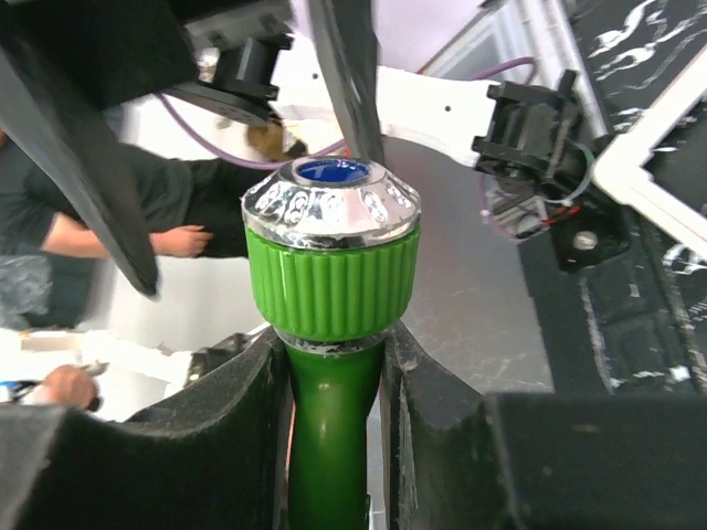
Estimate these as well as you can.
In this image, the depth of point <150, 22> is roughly 16 centimeters.
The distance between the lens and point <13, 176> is 140 centimeters.
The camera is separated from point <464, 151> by 41 centimeters.
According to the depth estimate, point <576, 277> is 47 centimeters from the camera.
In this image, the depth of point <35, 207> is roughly 141 centimeters.
